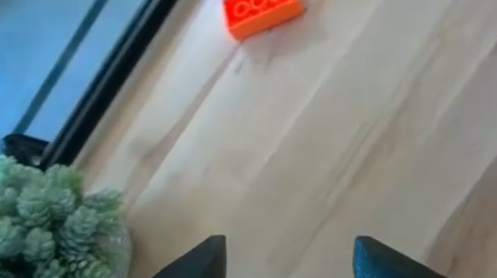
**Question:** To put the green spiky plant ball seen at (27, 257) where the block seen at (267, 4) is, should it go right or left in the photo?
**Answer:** right

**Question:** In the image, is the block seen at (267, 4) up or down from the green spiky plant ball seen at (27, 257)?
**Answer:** up

